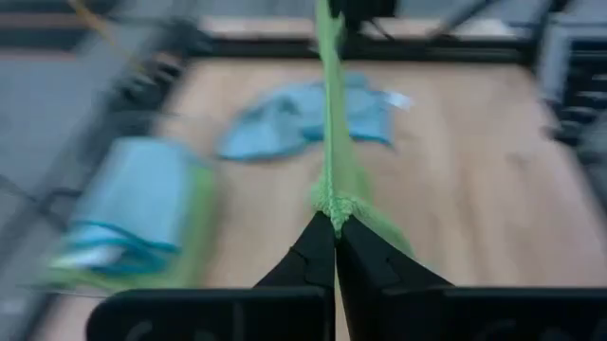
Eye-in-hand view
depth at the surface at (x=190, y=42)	29.1 in
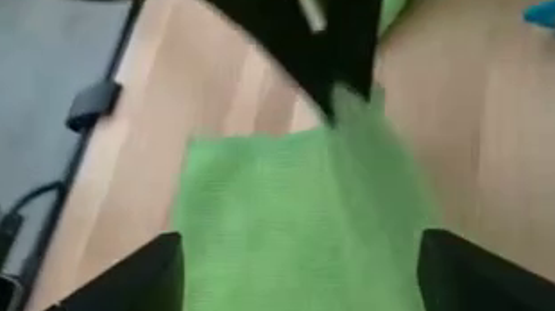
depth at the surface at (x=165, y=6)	16.9 in
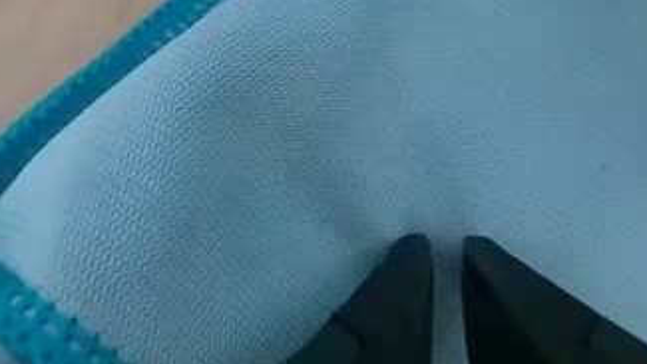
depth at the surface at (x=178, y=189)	3.7 in
